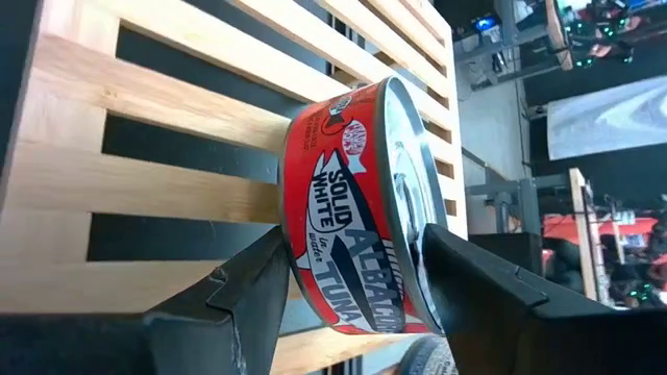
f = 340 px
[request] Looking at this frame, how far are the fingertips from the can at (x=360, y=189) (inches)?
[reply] ~1.1 in
